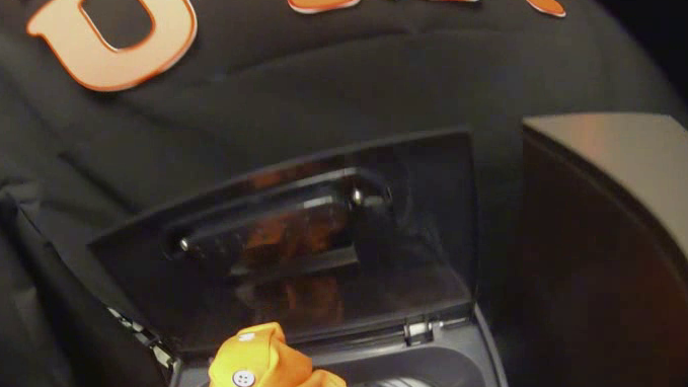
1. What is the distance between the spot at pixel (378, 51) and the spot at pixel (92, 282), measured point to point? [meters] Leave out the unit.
0.825
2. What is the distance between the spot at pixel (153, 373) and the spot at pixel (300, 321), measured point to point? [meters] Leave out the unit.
0.669
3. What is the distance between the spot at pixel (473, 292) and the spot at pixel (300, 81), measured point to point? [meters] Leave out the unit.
0.445
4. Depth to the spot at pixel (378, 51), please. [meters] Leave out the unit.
0.530
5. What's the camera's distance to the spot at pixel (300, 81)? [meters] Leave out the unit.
0.542
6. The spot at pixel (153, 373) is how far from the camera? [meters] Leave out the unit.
0.663
